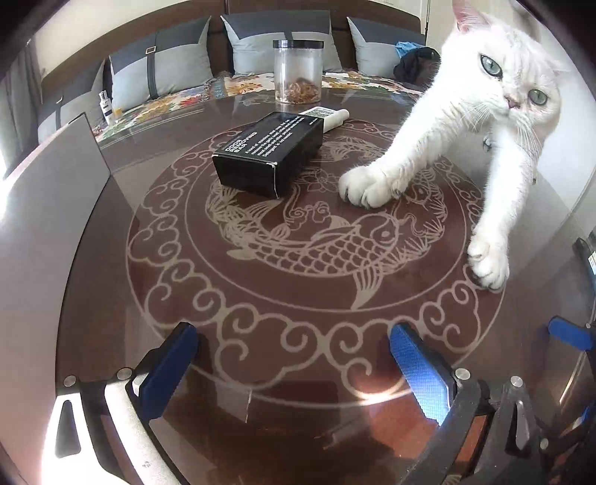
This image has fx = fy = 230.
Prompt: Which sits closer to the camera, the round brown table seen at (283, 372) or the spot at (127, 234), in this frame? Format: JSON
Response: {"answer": "round brown table seen at (283, 372)"}

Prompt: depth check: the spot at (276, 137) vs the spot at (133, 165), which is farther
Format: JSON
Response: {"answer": "spot at (133, 165)"}

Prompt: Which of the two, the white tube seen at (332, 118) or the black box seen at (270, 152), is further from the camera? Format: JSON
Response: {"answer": "white tube"}

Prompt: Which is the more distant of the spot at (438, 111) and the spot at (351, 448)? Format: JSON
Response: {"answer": "spot at (438, 111)"}

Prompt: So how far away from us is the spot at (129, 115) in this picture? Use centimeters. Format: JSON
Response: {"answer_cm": 66}

